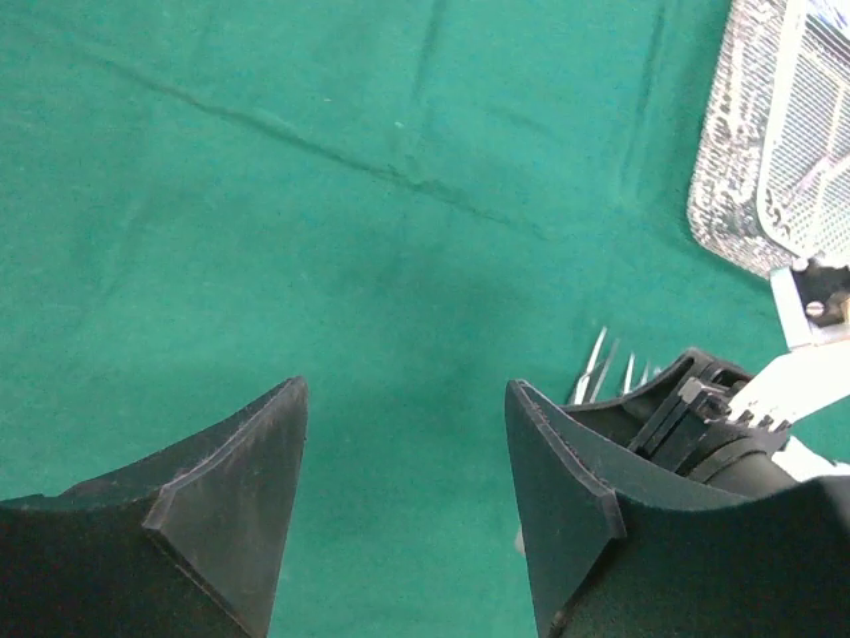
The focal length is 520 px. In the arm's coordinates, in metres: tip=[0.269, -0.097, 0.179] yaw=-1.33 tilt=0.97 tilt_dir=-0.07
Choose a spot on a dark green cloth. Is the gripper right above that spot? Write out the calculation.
Dark green cloth: at (396, 202)
Spot straight below the gripper: (300, 366)
Offset right in the image ~ 0.056 m
Offset up in the image ~ 0.098 m
Image right, in the arm's axes = (cos(yaw), sin(yaw)) = (cos(-1.33), sin(-1.33)) = (0.238, -0.971)
Image up, in the arm's axes = (-sin(yaw), cos(yaw)) = (0.971, 0.238)
Move = offset right * image right + offset up * image up = 0.056 * (0.238, -0.971) + 0.098 * (0.971, 0.238) = (0.108, -0.031) m
Target = tip + move = (0.269, -0.097) + (0.108, -0.031) = (0.377, -0.128) m
Distance to move = sqrt(0.108**2 + (-0.031)**2) = 0.112 m
Lined up (within 0.02 m)? 0.112 >= 0.02, so no
